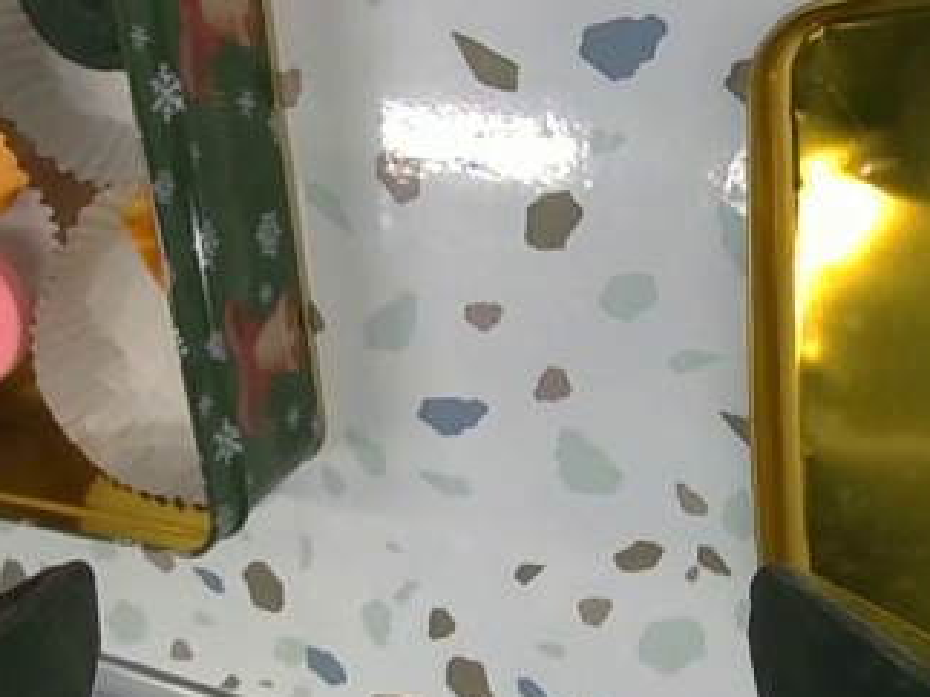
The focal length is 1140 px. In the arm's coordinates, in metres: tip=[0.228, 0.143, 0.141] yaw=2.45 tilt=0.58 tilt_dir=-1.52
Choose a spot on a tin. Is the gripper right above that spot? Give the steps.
Tin: at (208, 119)
Where the gripper would land: (666, 294)
Gap right in the picture ≈ -0.097 m
Gap up in the picture ≈ 0.038 m
Picture right, in the arm's axes = (cos(yaw), sin(yaw)) = (cos(2.45), sin(2.45)) = (-0.770, 0.638)
Picture up, in the arm's axes = (-sin(yaw), cos(yaw)) = (-0.638, -0.770)
Move = gap right × picture right + gap up × picture up = -0.097 × (-0.770, 0.638) + 0.038 × (-0.638, -0.770) = (0.050, -0.091) m
New position = tip + move = (0.228, 0.143) + (0.050, -0.091) = (0.278, 0.052) m
Distance to move = √(0.050² + (-0.091)²) = 0.104 m
Lined up (within 0.02 m)? 0.104 ≥ 0.02, so no
